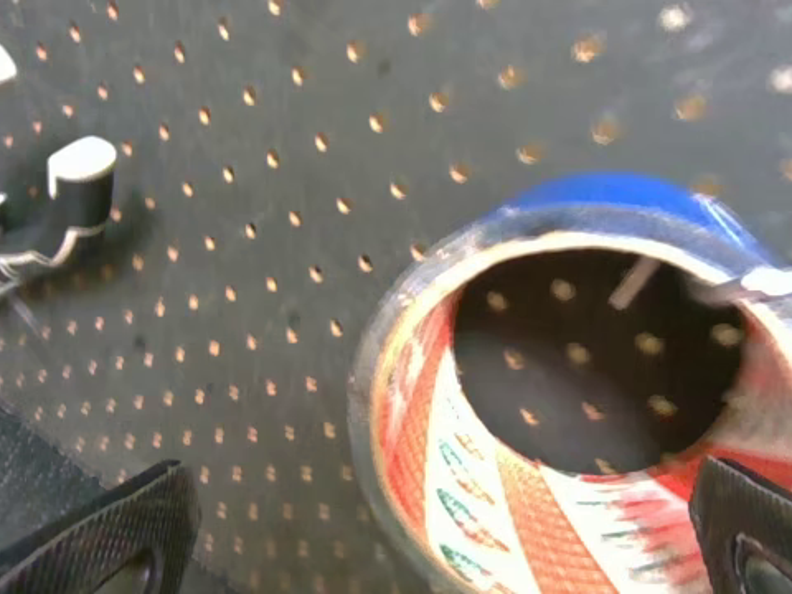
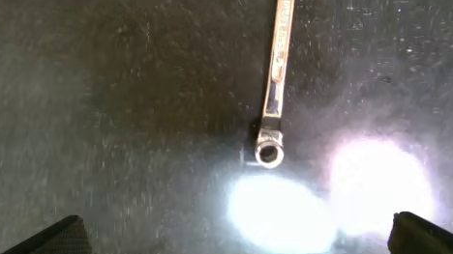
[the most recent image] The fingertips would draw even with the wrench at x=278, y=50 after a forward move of 0.146 meters.
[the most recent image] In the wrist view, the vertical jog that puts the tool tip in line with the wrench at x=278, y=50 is 0.020 meters up.
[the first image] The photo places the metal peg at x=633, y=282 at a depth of 0.138 meters.
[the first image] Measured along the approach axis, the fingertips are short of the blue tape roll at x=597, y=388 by 0.049 meters.
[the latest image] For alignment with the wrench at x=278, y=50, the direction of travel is right.
